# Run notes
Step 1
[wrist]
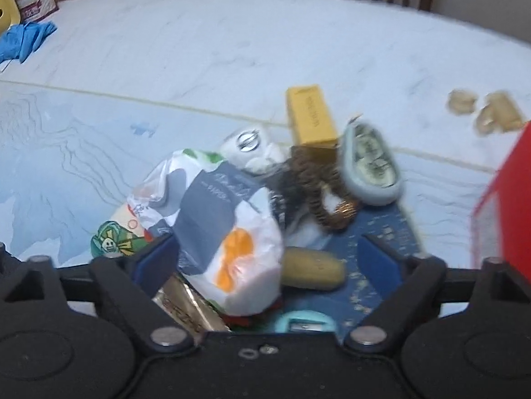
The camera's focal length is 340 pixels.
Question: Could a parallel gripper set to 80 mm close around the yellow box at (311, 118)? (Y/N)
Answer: Y

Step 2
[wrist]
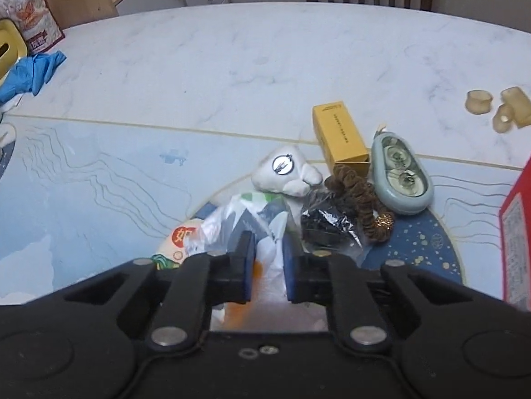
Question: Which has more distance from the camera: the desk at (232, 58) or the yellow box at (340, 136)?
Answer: The desk

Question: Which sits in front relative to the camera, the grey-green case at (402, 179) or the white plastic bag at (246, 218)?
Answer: The white plastic bag

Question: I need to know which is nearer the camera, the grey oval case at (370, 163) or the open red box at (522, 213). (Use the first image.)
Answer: The open red box

